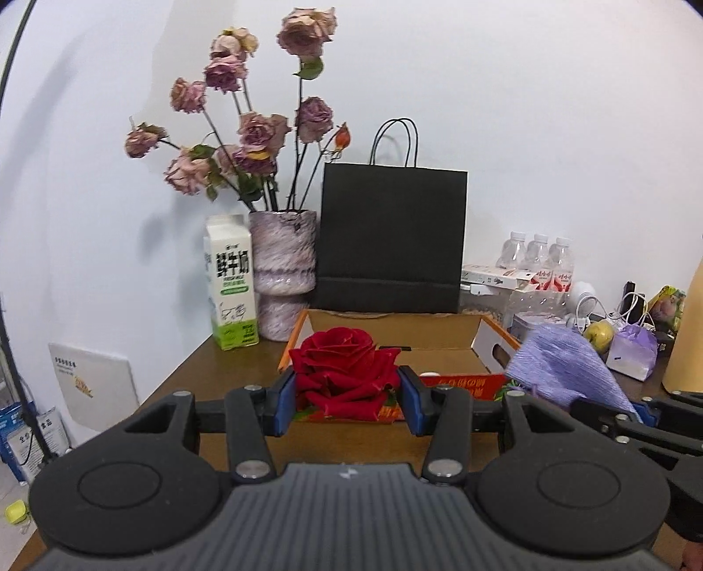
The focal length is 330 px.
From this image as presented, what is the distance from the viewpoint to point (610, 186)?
1.999 ft

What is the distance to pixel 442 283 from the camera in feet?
1.858

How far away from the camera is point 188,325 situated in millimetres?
735

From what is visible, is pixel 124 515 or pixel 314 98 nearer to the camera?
pixel 124 515

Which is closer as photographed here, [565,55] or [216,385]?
[216,385]

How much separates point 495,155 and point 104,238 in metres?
0.979

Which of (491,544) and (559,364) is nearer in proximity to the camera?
(491,544)

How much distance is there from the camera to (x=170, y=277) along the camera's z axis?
706 millimetres

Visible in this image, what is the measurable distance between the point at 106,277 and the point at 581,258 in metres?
1.232

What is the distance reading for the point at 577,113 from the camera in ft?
1.869

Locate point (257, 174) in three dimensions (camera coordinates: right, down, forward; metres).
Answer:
(-0.146, -0.187, 0.480)

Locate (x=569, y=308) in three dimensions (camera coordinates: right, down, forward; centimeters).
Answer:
(51.1, 3.8, 64.0)

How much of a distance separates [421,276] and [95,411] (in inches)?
44.06

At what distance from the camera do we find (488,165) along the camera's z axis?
622 mm

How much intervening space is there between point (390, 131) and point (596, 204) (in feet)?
1.768

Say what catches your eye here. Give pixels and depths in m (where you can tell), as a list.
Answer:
- open red cardboard box (453, 381)
- black paper bag (390, 242): 0.559 m
- milk carton (229, 281): 0.534 m

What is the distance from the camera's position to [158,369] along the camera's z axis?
773 mm

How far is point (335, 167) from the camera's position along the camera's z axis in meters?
0.538
